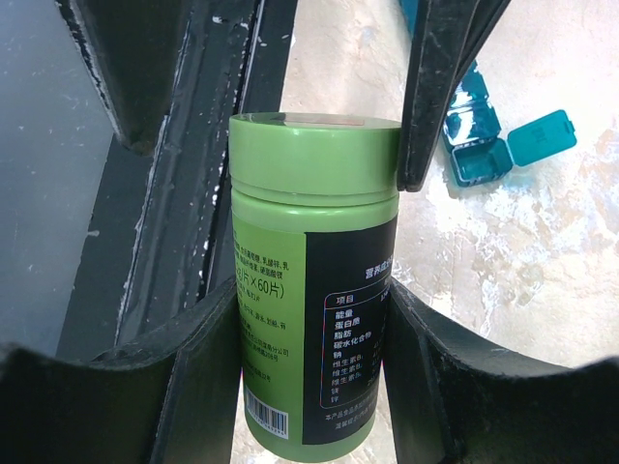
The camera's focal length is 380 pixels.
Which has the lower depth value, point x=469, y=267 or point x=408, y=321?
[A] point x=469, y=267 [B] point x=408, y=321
B
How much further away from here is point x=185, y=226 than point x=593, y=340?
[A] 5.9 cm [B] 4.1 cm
A
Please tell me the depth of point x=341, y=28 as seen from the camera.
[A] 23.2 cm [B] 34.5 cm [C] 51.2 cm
B
